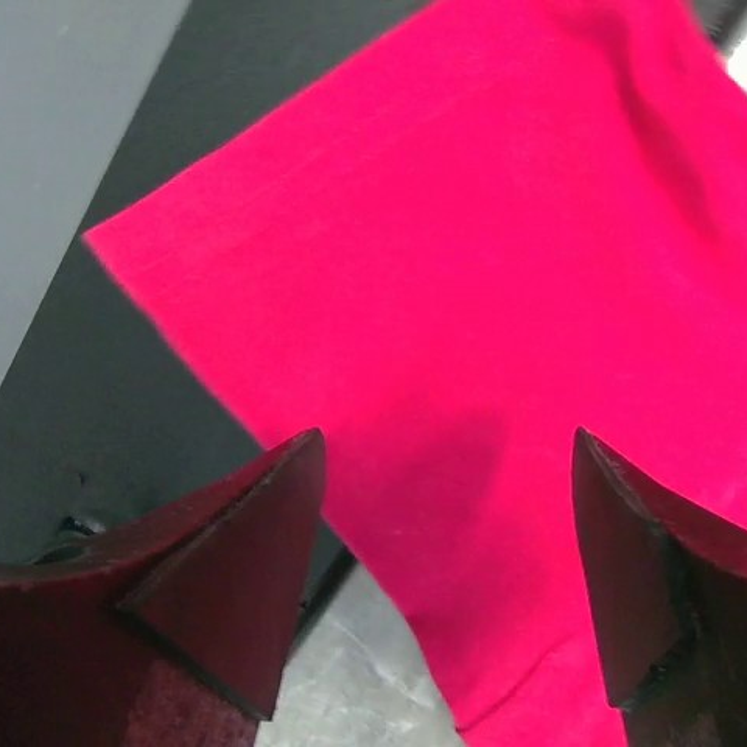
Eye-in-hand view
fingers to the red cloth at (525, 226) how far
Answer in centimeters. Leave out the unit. 6.5
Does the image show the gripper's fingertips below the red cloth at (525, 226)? yes
